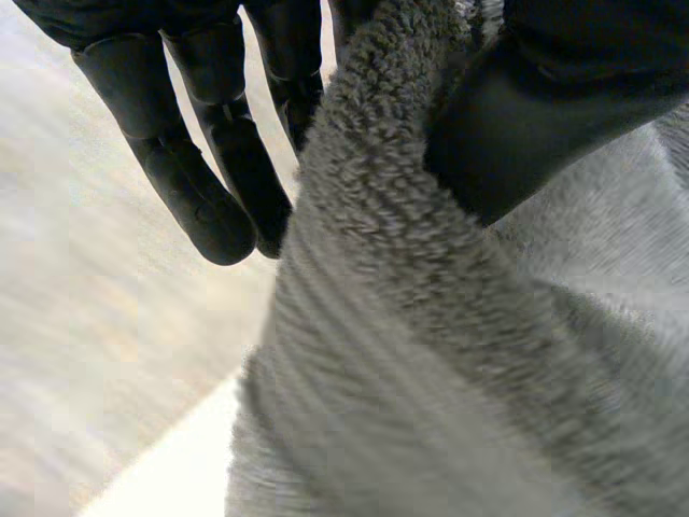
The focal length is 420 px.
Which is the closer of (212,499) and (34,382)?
(212,499)

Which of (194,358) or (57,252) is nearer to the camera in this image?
(57,252)

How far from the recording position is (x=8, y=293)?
50.8cm

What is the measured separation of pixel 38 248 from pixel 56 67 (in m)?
0.219

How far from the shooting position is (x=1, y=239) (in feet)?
1.635

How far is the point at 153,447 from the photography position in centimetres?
59.2

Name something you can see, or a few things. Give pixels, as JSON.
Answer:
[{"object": "towel", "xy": [431, 377]}]

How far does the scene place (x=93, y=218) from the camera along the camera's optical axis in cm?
53.4

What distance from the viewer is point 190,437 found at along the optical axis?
552 millimetres

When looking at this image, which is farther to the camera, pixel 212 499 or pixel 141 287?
pixel 141 287

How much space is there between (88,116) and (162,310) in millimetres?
263

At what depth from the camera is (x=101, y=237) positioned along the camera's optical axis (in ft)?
1.775

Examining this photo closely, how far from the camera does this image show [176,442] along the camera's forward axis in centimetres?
56.9

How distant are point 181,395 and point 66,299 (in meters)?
0.201

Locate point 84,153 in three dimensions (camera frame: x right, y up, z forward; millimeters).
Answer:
(-325, 135, 522)

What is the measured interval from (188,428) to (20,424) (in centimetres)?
20.2

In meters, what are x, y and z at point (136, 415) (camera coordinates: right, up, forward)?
(-0.292, -0.213, 0.584)

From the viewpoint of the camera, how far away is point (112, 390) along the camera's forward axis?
0.568 metres
